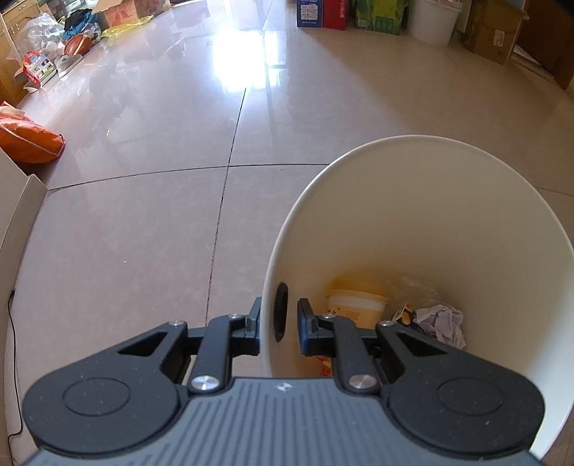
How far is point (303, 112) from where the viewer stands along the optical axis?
1.779 feet

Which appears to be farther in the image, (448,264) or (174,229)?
(174,229)

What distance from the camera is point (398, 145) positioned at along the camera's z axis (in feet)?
0.53

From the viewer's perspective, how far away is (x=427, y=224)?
0.700 ft

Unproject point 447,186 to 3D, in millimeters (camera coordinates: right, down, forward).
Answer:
(129, -42, 179)

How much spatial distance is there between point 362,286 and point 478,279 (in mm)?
129

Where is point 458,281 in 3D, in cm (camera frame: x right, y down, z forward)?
(18.6, 4.5, 23.6)

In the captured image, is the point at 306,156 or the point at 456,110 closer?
the point at 306,156

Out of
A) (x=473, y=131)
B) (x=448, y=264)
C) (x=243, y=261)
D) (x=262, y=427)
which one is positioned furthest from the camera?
(x=473, y=131)

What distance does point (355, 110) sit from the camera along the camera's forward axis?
0.54 m

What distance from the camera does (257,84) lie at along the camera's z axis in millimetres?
608

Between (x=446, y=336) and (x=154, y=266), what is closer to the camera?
(x=446, y=336)

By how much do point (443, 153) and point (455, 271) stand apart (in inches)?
5.40

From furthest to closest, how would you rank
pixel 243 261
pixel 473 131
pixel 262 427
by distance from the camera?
pixel 473 131
pixel 243 261
pixel 262 427

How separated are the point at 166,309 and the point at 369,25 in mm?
1208

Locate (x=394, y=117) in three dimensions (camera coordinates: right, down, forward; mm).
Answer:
(255, -282, 533)

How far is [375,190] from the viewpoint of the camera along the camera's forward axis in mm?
190

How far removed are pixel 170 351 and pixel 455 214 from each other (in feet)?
0.74

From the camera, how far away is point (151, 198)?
0.46m

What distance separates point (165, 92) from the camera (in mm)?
637

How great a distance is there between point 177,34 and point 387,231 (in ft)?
4.31

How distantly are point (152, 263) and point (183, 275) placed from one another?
2.57 inches

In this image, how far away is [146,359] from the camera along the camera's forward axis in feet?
0.21
